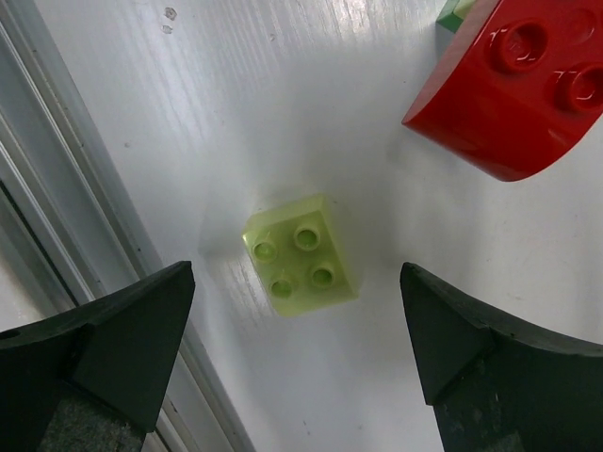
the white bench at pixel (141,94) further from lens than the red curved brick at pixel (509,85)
Yes
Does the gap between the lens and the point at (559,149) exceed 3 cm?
Yes
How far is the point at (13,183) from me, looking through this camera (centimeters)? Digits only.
16.2
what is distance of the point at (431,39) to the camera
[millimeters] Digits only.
120
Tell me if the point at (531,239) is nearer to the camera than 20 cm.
Yes
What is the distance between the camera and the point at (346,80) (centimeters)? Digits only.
12.8
